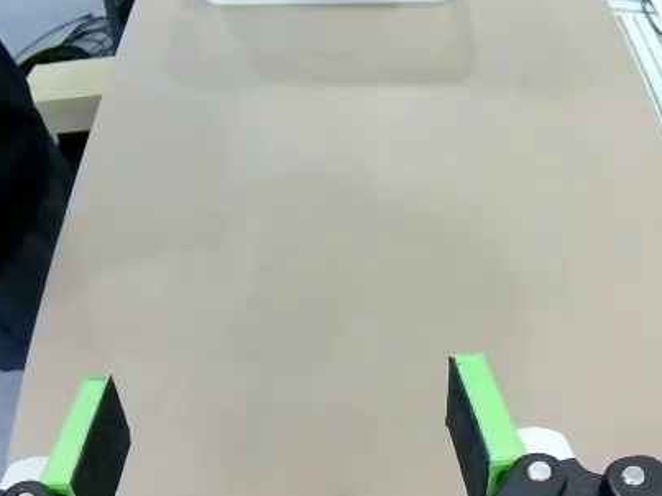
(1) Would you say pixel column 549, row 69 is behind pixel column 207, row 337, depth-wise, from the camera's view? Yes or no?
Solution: yes
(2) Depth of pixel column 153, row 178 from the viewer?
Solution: 53.7 centimeters
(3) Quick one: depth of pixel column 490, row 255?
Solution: 48.8 centimeters
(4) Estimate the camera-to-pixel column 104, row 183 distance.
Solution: 53.7 centimeters
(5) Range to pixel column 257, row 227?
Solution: 50.9 centimeters
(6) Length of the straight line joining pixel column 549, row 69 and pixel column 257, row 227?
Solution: 35.5 centimeters
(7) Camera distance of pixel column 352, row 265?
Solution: 48.8 centimeters
